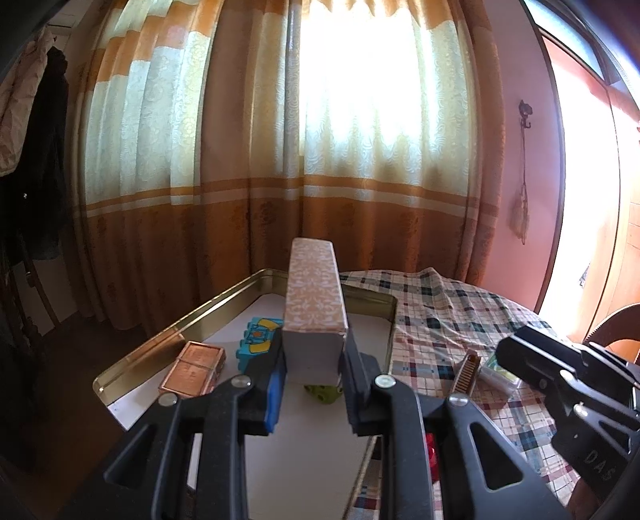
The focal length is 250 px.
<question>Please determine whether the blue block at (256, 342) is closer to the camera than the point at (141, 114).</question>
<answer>Yes</answer>
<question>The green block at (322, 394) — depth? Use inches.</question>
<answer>Somewhere near 7.5 in.</answer>
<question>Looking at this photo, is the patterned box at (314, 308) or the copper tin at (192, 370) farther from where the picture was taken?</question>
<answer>I'd go with the copper tin.</answer>
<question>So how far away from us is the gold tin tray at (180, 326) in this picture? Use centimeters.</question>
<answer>Somewhere near 21.4 cm.</answer>
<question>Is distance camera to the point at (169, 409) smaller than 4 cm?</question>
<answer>No</answer>
